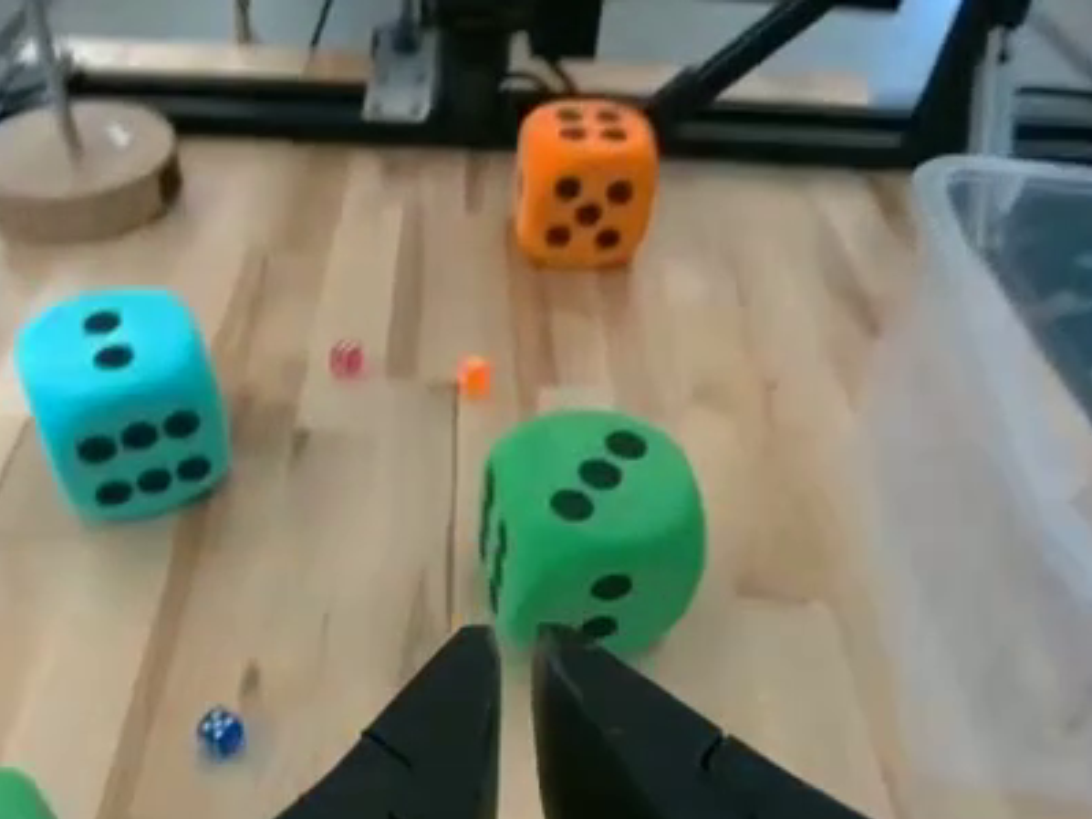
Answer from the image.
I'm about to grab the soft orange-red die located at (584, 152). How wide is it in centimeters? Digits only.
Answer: 8
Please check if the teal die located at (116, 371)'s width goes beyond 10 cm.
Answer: no
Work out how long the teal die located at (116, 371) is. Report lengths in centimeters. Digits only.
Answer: 11
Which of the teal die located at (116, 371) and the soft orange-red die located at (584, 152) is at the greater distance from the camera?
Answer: soft orange-red die
